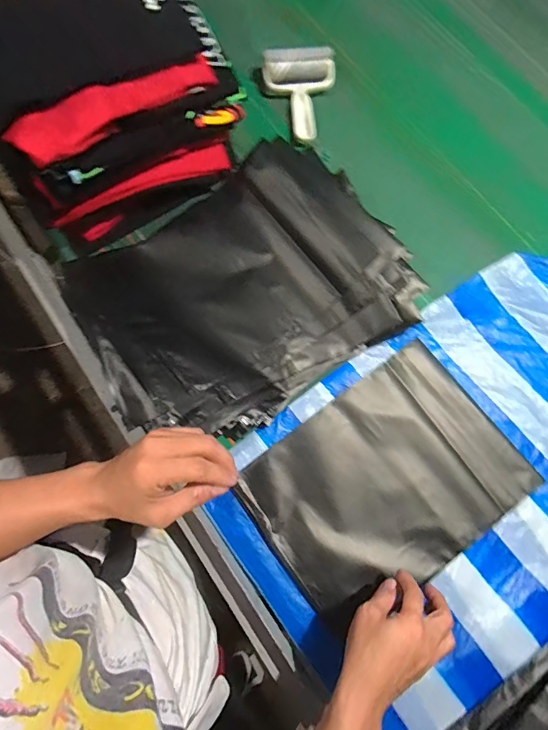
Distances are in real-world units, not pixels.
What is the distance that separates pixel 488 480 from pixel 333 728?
34.6cm

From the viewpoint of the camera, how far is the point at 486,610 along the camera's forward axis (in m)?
0.507

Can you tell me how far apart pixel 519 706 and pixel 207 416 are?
493 millimetres

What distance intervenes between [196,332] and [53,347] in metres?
1.164

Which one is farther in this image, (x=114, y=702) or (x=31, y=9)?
(x=31, y=9)

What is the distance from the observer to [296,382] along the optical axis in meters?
0.569

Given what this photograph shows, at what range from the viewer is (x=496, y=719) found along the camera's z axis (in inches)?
18.43

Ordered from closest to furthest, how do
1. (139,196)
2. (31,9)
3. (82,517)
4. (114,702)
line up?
(114,702)
(82,517)
(31,9)
(139,196)

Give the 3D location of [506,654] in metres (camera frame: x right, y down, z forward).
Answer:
(0.286, 0.357, 0.500)

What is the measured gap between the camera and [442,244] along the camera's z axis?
0.727 metres

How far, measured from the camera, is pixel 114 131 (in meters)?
0.475

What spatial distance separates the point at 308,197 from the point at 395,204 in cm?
22.4

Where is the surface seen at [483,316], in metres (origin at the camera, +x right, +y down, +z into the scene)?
(0.309, -0.071, 0.598)

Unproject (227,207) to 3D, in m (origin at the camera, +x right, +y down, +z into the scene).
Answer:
(-0.068, -0.233, 0.599)

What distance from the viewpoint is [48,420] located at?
1.421 metres

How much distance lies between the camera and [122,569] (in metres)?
0.466

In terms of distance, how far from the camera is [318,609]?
1.709ft

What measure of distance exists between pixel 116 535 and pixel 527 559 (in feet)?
1.733

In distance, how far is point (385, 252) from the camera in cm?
56.1

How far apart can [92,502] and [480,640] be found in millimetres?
489

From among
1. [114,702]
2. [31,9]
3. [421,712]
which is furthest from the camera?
[421,712]

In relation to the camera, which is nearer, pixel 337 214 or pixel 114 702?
pixel 114 702
